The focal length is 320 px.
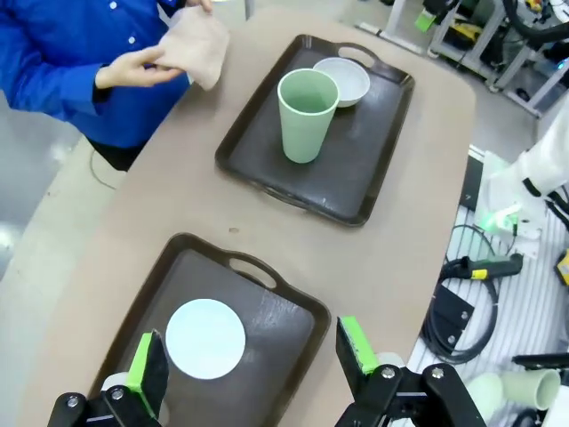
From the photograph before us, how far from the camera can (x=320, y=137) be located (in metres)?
0.487

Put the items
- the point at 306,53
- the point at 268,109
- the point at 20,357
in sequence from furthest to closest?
the point at 20,357, the point at 306,53, the point at 268,109

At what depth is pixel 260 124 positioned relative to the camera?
0.594 meters

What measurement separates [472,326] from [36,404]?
0.941 m

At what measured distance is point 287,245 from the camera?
0.529 metres

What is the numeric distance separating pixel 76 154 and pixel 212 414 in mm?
1674

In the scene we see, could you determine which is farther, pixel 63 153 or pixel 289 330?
pixel 63 153

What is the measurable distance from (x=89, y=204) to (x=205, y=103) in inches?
47.35

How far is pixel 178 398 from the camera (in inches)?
17.49

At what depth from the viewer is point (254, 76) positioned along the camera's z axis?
635 millimetres

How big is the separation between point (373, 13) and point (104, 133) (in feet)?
7.145

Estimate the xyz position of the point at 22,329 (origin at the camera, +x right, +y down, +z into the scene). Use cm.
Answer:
(-136.6, 58.2, 127.1)

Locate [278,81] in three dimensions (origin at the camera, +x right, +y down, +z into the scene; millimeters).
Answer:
(2, -290, 631)

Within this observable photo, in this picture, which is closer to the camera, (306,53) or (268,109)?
(268,109)

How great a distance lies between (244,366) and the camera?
1.527 ft

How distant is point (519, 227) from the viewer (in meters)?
0.649

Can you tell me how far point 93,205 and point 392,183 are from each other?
146.5 centimetres

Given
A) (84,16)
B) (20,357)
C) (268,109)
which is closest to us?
(84,16)

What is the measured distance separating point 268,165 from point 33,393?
0.641 m

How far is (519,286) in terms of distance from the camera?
64.9 cm

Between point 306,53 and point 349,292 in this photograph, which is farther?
point 306,53

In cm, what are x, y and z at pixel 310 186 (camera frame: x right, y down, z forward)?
(5.7, -6.0, 55.8)

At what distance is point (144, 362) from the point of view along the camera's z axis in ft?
0.346
